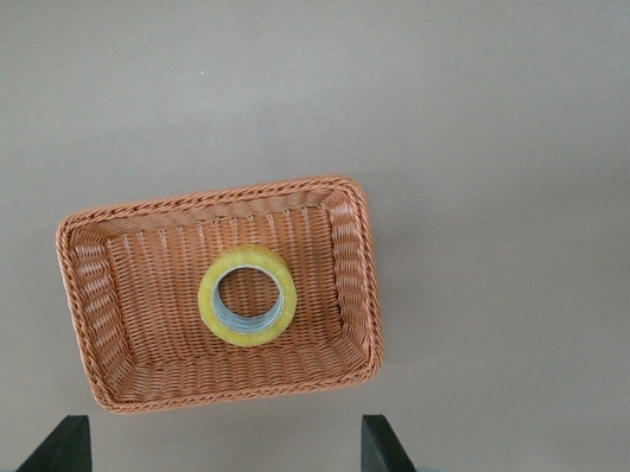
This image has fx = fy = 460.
Do we move right or left to line up with the brown basket at (135, 259)? left
If the hand keeps moving straight where it points, how far until the fingertips are level with the brown basket at (135, 259), in centimeters? 40.2 centimetres
